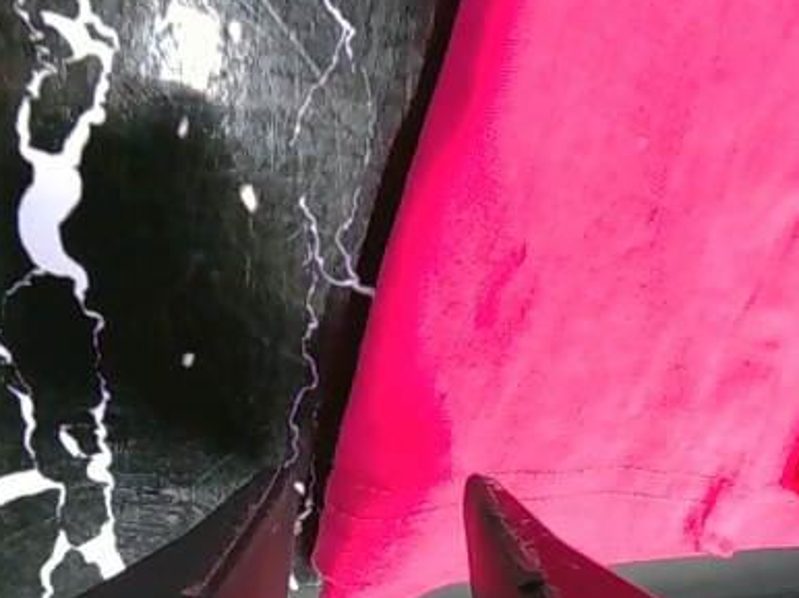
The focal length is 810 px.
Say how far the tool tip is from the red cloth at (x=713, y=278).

8.7 cm.

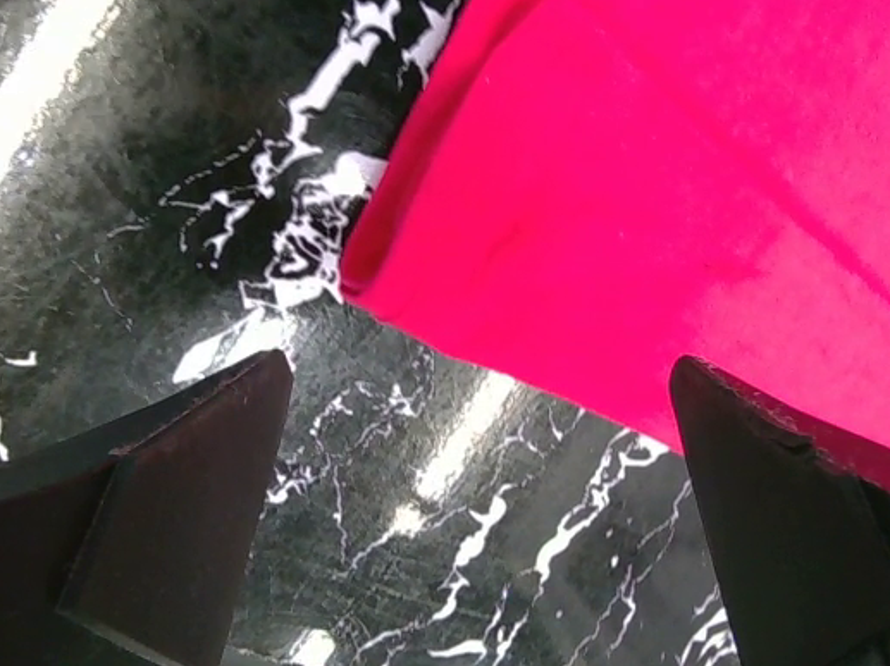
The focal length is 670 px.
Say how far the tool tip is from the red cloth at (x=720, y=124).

12.1 cm.

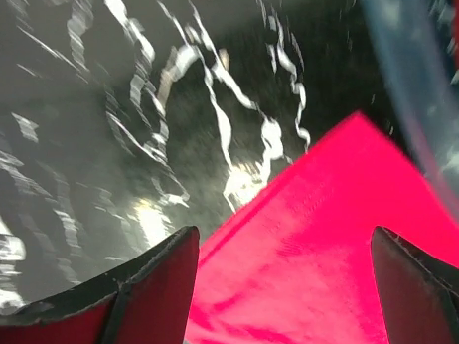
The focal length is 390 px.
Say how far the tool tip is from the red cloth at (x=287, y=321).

12.5 cm.

